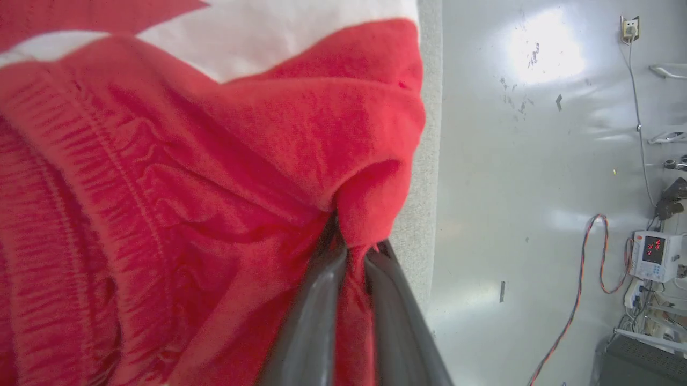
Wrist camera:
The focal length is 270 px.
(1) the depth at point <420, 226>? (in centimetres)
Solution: roughly 17.9cm
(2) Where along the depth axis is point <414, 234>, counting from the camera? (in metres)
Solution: roughly 0.177m
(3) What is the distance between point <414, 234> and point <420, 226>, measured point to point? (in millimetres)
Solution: roughly 7mm
